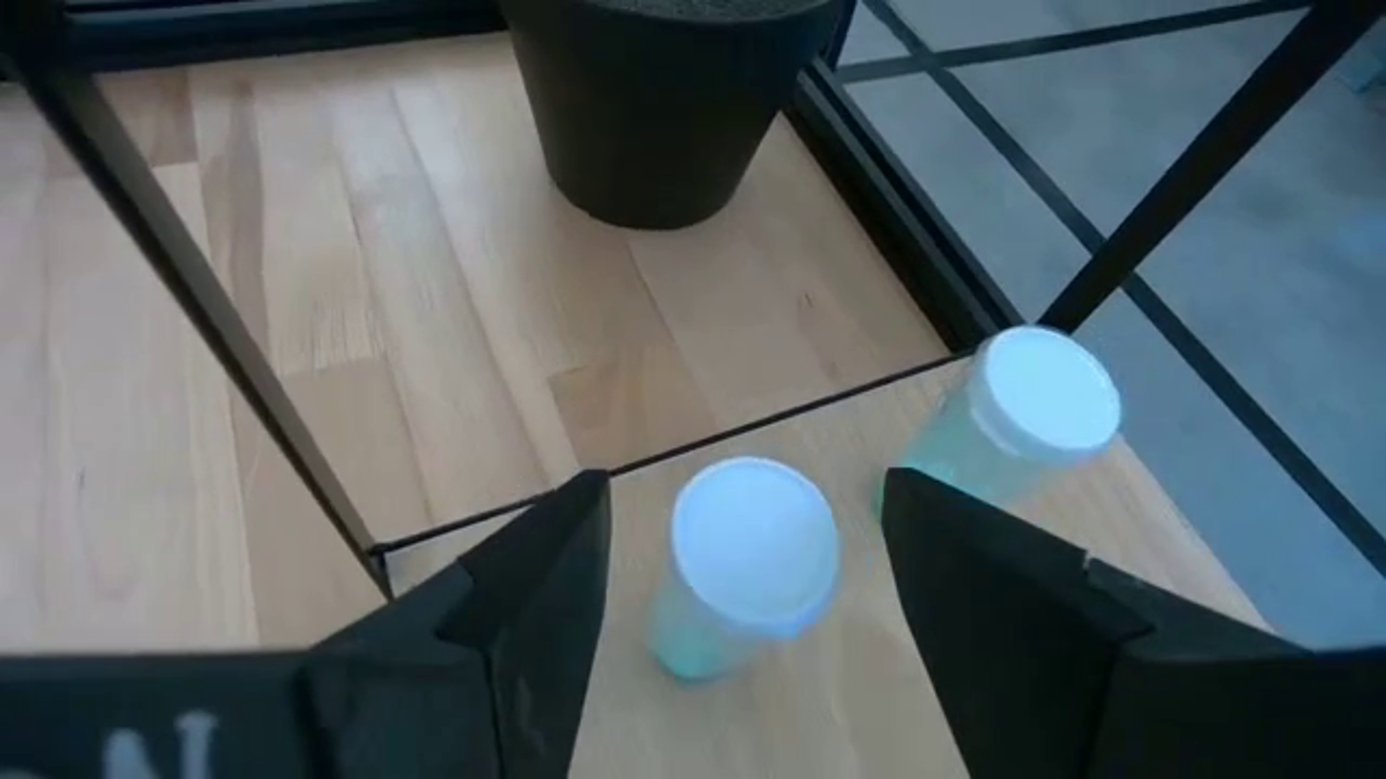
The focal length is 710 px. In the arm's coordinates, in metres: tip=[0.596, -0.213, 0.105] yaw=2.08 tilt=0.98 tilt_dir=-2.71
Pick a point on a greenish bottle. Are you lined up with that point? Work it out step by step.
Greenish bottle: pixel (746, 568)
Going straight down, the gripper lands at: (760, 506)
Error right in the image ≈ -0.002 m
Error up in the image ≈ -0.009 m
Image right, in the arm's axes = (cos(yaw), sin(yaw)) = (cos(2.08), sin(2.08)) = (-0.487, 0.873)
Image up, in the arm's axes = (-sin(yaw), cos(yaw)) = (-0.873, -0.487)
Move = error right × image right + error up × image up = -0.002 × (-0.487, 0.873) + (-0.009) × (-0.873, -0.487) = (0.009, 0.003) m
New position = tip + move = (0.596, -0.213) + (0.009, 0.003) = (0.605, -0.210) m
Length of the move = √(0.009² + 0.003²) = 0.009 m
Lined up (within 0.02 m)? 0.009 < 0.02, so yes
